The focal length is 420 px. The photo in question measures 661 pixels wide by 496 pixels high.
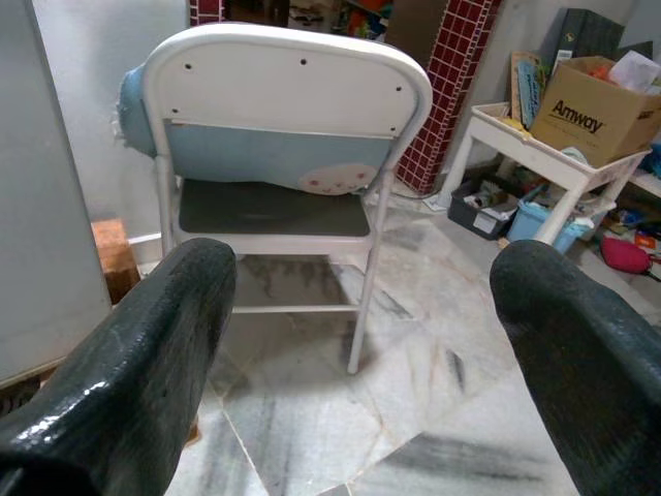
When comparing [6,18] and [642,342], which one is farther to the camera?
[6,18]

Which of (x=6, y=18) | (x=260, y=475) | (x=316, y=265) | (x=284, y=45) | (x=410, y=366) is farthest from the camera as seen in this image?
(x=316, y=265)

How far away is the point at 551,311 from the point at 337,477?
2.784 ft

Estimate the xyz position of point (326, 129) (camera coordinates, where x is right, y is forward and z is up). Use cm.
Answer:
(-0.7, 65.2, 18.0)

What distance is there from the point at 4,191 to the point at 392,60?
497 mm

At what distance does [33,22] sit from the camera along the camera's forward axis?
1.378ft

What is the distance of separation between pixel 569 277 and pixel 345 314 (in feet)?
3.43

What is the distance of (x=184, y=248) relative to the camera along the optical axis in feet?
0.28

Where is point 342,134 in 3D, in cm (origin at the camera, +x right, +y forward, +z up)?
(1.7, 66.9, 17.6)

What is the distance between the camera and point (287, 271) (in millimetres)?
1207

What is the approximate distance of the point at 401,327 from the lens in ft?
3.62

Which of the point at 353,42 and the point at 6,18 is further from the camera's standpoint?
the point at 353,42

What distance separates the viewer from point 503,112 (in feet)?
4.86

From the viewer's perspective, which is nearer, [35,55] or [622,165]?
[35,55]

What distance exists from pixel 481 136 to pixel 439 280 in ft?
1.69

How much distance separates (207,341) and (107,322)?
2.4 centimetres

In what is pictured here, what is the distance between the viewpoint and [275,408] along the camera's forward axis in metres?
0.89

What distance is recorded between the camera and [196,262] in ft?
0.27

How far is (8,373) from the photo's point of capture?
62.2 cm

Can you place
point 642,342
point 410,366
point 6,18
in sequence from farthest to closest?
1. point 410,366
2. point 6,18
3. point 642,342

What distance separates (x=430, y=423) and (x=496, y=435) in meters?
0.15

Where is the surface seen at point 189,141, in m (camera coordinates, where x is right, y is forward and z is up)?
(-0.229, 0.670, 0.167)

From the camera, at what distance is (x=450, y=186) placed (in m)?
1.53
